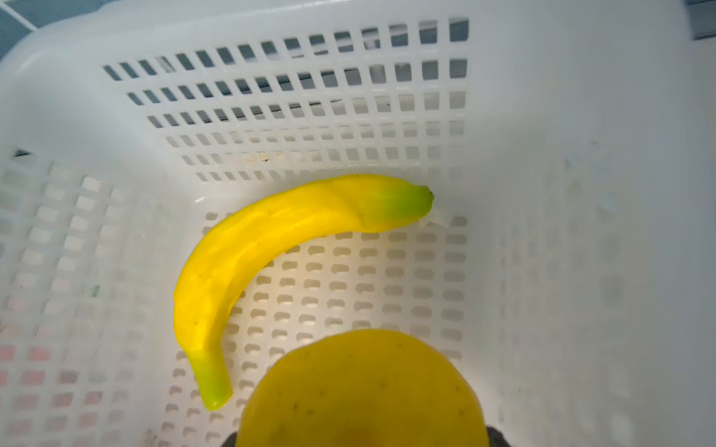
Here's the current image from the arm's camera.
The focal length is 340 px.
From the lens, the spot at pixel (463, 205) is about 0.188 m away.
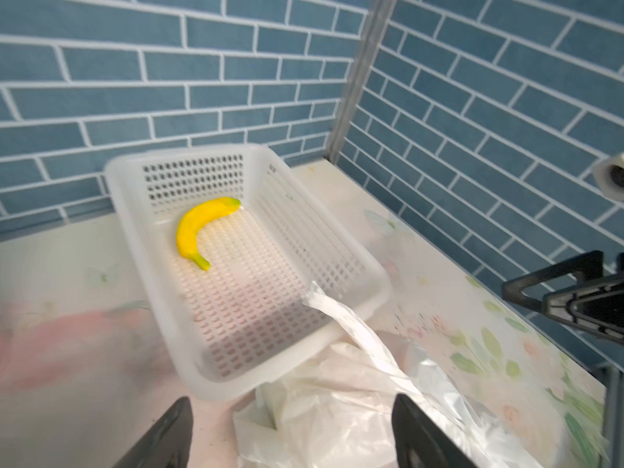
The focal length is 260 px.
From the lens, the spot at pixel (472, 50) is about 0.540 m away.
